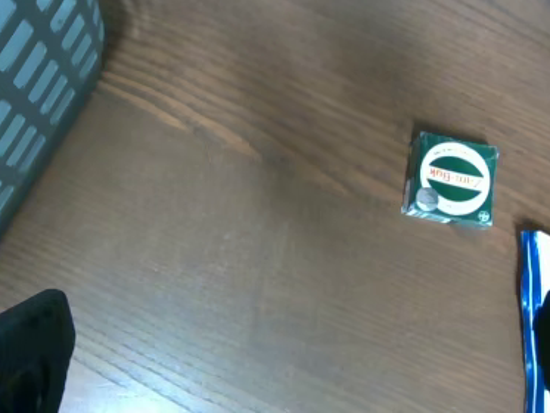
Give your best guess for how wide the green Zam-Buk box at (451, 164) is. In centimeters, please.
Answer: Roughly 6.5 centimeters.
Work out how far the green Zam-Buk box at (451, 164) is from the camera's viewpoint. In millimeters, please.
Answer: Depth: 366 millimeters.
